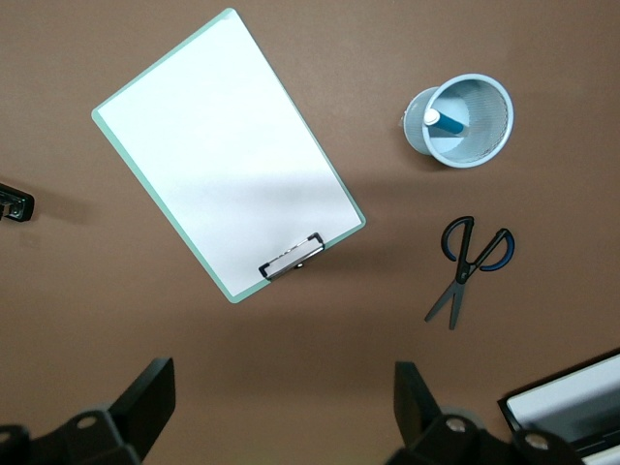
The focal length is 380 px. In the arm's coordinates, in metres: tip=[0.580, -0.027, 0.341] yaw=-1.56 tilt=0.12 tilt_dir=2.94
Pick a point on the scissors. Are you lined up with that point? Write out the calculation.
Scissors: pixel (466, 268)
Spot straight below the gripper: (307, 219)
Error right in the image: about 0.213 m
Error up in the image: about -0.069 m
Image right, in the arm's axes = (cos(yaw), sin(yaw)) = (cos(-1.56), sin(-1.56)) = (0.011, -1.000)
Image up, in the arm's axes = (-sin(yaw), cos(yaw)) = (1.000, 0.011)
Move = error right * image right + error up * image up = 0.213 * (0.011, -1.000) + (-0.069) * (1.000, 0.011) = (-0.067, -0.214) m
New position = tip + move = (0.580, -0.027) + (-0.067, -0.214) = (0.513, -0.241) m
Length of the move = sqrt((-0.067)^2 + (-0.214)^2) = 0.224 m
Lined up (within 0.02 m)? 0.224 >= 0.02, so no
